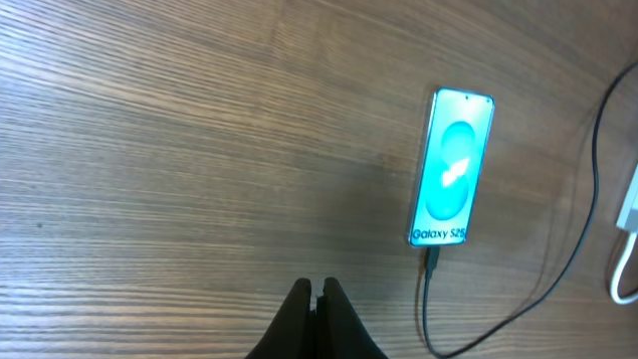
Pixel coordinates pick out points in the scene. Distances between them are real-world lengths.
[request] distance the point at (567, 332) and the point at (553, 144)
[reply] About 29.3 cm.
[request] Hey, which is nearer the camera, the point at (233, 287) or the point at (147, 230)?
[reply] The nearer one is the point at (147, 230).
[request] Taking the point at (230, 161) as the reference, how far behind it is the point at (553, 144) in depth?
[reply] Looks like 12.9 cm.
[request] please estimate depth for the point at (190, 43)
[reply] It's roughly 20.4 cm from the lens.
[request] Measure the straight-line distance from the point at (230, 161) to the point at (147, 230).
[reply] Somewhere around 7.2 cm.
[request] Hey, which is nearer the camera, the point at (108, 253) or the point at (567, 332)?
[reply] The point at (108, 253) is nearer the lens.
